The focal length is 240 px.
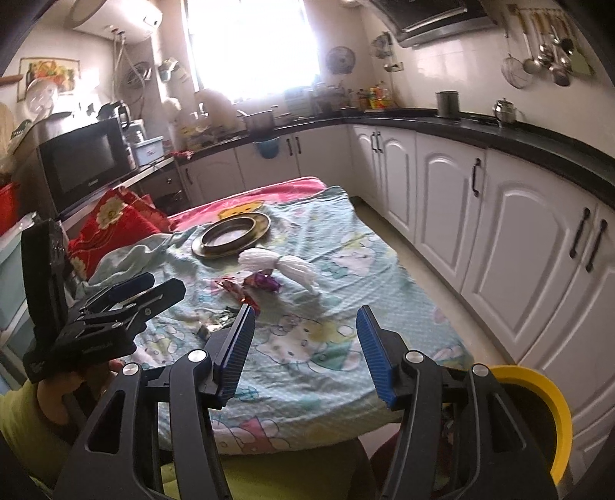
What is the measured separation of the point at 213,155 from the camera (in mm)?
1494

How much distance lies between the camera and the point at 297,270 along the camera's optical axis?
1.035 ft

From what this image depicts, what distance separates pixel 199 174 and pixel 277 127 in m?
0.703

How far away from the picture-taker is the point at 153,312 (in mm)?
140

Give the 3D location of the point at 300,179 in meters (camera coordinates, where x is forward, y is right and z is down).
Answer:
(0.852, -0.020, -0.270)

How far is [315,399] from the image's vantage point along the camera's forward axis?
210 millimetres

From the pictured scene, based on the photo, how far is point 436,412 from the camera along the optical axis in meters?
0.049

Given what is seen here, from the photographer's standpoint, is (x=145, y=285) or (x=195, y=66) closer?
(x=145, y=285)

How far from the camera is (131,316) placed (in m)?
0.121

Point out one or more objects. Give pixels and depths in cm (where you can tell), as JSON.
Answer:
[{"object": "yellow-rimmed trash bin", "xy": [538, 415]}, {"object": "red wrapper", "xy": [236, 290], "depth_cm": 36.4}]

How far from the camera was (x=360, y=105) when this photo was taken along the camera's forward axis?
1.800m

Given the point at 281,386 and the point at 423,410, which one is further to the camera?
the point at 281,386

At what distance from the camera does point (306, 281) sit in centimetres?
31.7

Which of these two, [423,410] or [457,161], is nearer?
[423,410]

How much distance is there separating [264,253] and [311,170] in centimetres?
143.5

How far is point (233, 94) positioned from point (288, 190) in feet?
5.519

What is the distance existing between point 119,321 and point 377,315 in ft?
0.931

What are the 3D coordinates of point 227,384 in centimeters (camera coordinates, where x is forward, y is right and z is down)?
(7.3, -2.8, 4.8)
